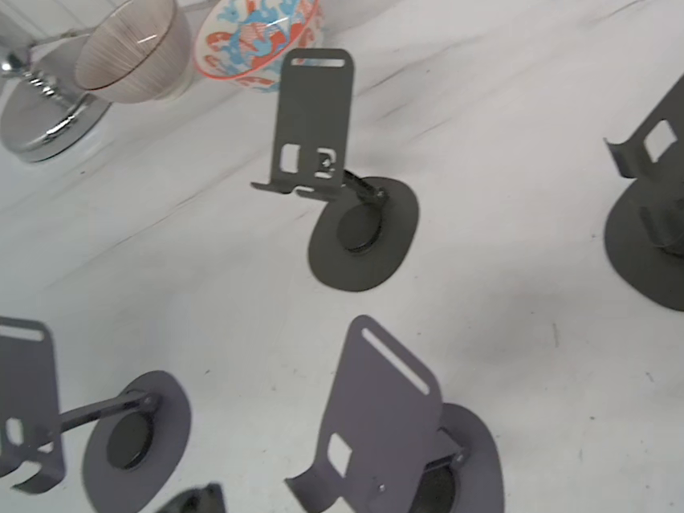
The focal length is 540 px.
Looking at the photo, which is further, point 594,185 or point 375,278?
point 375,278

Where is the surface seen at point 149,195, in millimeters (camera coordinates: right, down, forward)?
(-159, -53, 529)

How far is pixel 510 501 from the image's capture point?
26.5 cm

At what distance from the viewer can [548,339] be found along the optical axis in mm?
285

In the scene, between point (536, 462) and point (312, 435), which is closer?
point (536, 462)

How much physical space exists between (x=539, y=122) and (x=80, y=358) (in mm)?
382

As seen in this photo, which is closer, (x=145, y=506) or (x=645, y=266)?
(x=645, y=266)

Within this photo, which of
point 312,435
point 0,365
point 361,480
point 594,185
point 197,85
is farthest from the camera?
point 197,85

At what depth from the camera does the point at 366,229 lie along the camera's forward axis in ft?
1.242

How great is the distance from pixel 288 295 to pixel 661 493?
0.259 metres

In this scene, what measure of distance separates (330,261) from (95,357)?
0.656 feet

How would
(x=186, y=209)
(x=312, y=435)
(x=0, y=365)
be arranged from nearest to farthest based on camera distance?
(x=312, y=435)
(x=0, y=365)
(x=186, y=209)

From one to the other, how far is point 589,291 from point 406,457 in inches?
5.57

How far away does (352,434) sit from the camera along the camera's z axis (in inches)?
9.45

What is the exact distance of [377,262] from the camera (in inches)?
14.49

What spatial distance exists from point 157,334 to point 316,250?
0.443 ft

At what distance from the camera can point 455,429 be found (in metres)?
0.295

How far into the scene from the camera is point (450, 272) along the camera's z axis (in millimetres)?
336

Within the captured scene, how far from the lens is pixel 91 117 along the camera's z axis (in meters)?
0.630

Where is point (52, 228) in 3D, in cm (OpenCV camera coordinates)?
(-25.5, -2.8, 58.1)

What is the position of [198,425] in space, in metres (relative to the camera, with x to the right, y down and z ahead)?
(-0.085, 0.100, 0.392)

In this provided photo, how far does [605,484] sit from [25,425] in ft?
1.034

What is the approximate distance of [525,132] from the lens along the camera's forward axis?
1.143ft
